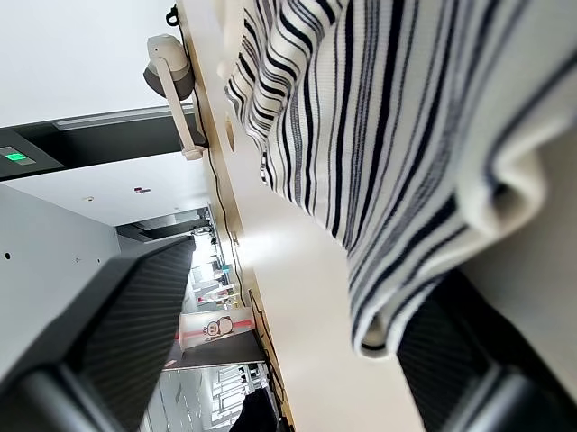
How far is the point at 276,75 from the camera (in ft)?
0.43

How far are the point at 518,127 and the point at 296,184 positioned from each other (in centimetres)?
9.1

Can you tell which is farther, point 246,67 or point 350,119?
point 246,67

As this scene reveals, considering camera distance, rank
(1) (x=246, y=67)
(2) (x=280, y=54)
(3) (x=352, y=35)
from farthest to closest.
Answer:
(1) (x=246, y=67)
(2) (x=280, y=54)
(3) (x=352, y=35)

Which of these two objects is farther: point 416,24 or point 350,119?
point 350,119

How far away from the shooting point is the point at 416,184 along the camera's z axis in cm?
7.0

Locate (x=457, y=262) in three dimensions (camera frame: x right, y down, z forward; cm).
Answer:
(3.9, 0.7, 6.4)

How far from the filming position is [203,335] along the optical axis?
0.63m

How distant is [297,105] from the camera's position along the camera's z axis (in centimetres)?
11.3

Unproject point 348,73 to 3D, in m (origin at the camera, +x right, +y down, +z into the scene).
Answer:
(0.018, -0.049, 0.086)

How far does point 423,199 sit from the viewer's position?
0.224ft

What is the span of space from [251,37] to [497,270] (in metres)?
0.17

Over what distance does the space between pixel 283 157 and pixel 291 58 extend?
0.04 m

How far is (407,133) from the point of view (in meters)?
0.07

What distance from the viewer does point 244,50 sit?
0.17 m

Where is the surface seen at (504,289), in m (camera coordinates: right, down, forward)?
(0.049, 0.014, 0.063)

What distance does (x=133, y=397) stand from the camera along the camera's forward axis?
0.06 metres

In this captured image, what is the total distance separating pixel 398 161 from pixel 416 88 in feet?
0.06

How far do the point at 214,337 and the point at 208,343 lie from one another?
0.087ft

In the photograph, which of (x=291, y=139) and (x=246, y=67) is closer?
(x=291, y=139)

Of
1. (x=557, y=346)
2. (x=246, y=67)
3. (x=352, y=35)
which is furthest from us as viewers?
(x=246, y=67)

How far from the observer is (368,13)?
7.4 cm
